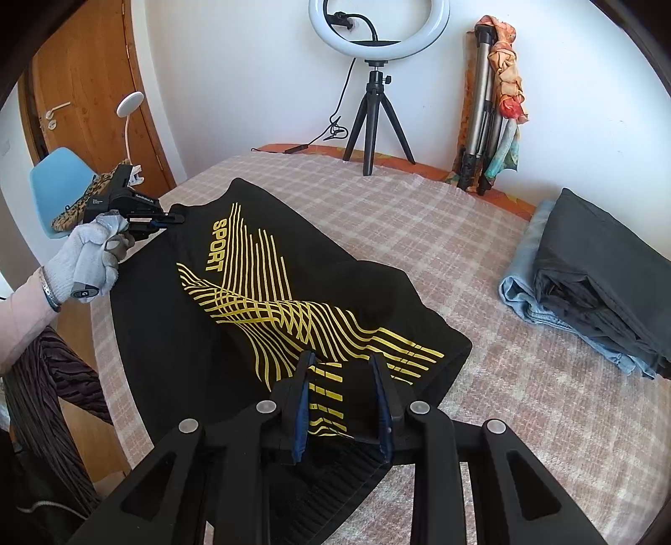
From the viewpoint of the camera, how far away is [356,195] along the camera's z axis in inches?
14.88

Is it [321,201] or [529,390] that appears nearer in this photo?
[529,390]

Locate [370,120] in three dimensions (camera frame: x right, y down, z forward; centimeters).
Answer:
(5.6, -29.7, 38.0)

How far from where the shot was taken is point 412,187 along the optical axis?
38.3cm

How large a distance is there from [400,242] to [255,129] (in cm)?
76.8

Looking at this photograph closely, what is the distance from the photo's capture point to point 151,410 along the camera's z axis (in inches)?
6.73

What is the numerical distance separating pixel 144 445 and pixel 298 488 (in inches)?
6.01

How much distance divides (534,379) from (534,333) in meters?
0.048

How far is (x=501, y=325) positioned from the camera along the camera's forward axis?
0.205 metres

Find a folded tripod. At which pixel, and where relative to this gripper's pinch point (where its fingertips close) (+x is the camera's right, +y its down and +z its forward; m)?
(491, 113), offset (0.227, -0.300, 0.137)

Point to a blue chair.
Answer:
(55, 180)

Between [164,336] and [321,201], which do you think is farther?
[321,201]

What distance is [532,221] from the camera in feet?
0.855

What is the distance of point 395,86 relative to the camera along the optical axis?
0.380m

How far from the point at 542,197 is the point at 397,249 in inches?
12.61

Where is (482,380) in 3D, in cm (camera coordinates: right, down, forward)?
(11.6, 7.2, 17.5)

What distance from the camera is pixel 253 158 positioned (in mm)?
602

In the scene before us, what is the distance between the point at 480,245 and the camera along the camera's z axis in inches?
11.03

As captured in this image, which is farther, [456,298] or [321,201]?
[321,201]
